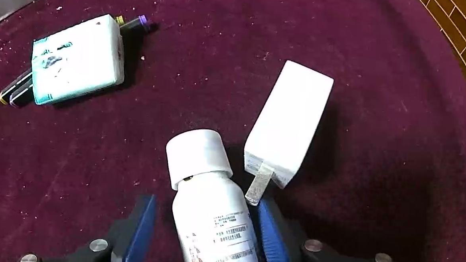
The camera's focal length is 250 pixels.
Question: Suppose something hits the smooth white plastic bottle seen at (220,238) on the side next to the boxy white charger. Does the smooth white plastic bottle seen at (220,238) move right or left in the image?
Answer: Left

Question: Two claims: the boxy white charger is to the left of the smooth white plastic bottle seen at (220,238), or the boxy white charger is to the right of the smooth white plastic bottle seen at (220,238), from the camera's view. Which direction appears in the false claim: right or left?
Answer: Left

